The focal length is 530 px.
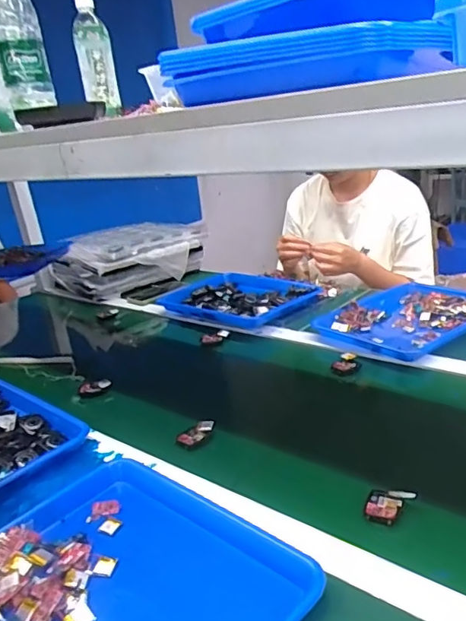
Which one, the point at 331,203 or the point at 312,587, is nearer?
the point at 312,587

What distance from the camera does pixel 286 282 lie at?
125.9cm

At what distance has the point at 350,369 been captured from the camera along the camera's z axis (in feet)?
2.777

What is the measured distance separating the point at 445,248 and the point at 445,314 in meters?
1.767

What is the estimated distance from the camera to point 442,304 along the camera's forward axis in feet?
3.275

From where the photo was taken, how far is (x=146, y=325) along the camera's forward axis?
4.682 feet

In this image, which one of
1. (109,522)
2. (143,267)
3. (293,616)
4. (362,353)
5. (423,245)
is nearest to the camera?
(293,616)

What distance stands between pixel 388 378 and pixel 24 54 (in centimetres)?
69.7

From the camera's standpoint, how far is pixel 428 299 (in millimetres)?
1023

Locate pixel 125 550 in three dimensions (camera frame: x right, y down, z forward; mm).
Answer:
(-110, 246, 543)

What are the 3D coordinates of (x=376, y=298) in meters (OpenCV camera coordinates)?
(0.308, -0.026, 1.124)

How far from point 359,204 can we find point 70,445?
0.873 m

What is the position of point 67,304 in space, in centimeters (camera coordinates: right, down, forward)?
(-44.0, -1.5, 145.5)

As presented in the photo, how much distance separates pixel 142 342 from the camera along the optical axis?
146.6 cm

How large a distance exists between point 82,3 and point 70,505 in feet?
2.665

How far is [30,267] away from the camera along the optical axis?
1551 mm

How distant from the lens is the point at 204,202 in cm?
257.7

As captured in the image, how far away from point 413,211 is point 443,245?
4.919 ft

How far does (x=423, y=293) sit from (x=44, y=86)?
74.9 cm

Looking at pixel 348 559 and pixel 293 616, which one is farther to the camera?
pixel 348 559

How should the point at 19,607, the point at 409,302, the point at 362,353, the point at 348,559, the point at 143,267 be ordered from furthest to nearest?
the point at 143,267 → the point at 409,302 → the point at 362,353 → the point at 348,559 → the point at 19,607

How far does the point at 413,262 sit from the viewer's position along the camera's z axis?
1.256 m

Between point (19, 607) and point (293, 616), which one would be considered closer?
point (293, 616)
